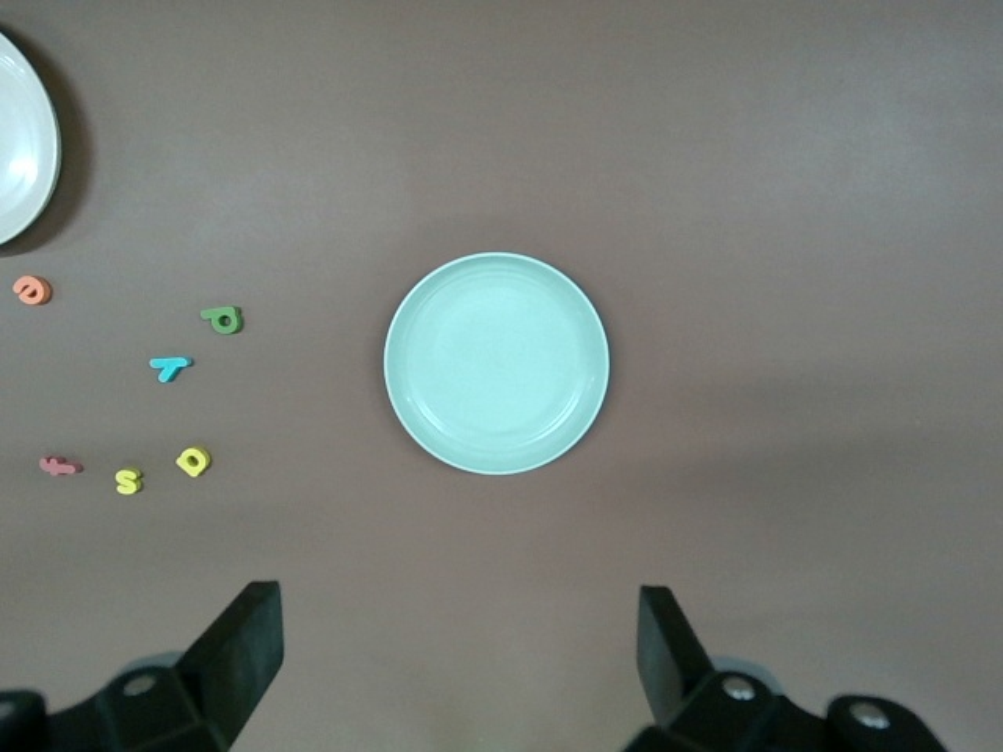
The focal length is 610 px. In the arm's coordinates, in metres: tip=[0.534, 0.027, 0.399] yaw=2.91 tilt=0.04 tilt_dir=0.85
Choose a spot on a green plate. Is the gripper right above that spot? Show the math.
Green plate: pixel (496, 364)
Going straight down, the gripper lands at: (498, 376)
Offset right in the image ≈ -0.002 m
Offset up in the image ≈ 0.011 m
Image right, in the arm's axes = (cos(yaw), sin(yaw)) = (cos(2.91), sin(2.91)) = (-0.973, 0.230)
Image up, in the arm's axes = (-sin(yaw), cos(yaw)) = (-0.230, -0.973)
Move = offset right × image right + offset up × image up = -0.002 × (-0.973, 0.230) + 0.011 × (-0.230, -0.973) = (-0.001, -0.011) m
Goal = tip + move = (0.534, 0.027) + (-0.001, -0.011) = (0.533, 0.016) m
Distance to move = √((-0.001)² + (-0.011)²) = 0.011 m
Lined up (within 0.02 m)? 0.011 < 0.02, so yes
